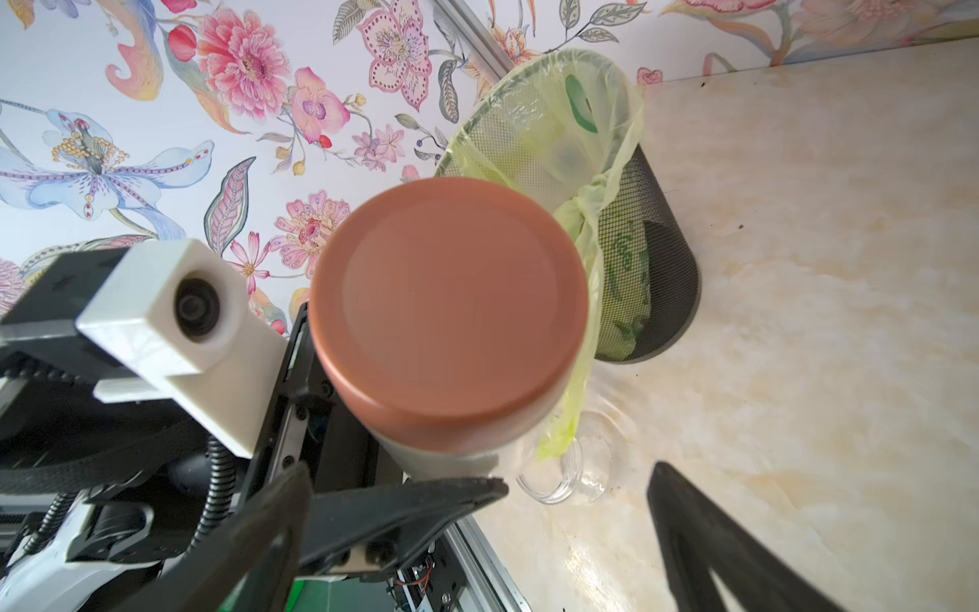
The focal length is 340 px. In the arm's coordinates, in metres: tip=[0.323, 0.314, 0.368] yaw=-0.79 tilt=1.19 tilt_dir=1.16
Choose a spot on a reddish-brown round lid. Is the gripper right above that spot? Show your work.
Reddish-brown round lid: pixel (464, 243)
Spot straight below the gripper: (745, 523)
Gap right in the image ≈ 0.018 m, ignoring height (the point only appears left of the landing spot because of the viewpoint)
Gap up in the image ≈ 0.057 m
Image right, in the arm's axes = (cos(yaw), sin(yaw)) = (cos(-0.79), sin(-0.79)) = (0.704, -0.710)
Image up, in the arm's axes = (-sin(yaw), cos(yaw)) = (0.710, 0.704)
Move = gap right · image right + gap up · image up = 0.018 · (0.704, -0.710) + 0.057 · (0.710, 0.704) = (0.053, 0.027) m
New position = tip + move = (0.323, 0.314) + (0.053, 0.027) = (0.376, 0.341) m
Distance to move = √(0.053² + 0.027²) = 0.059 m
Lined up (within 0.02 m)? 0.059 ≥ 0.02, so no
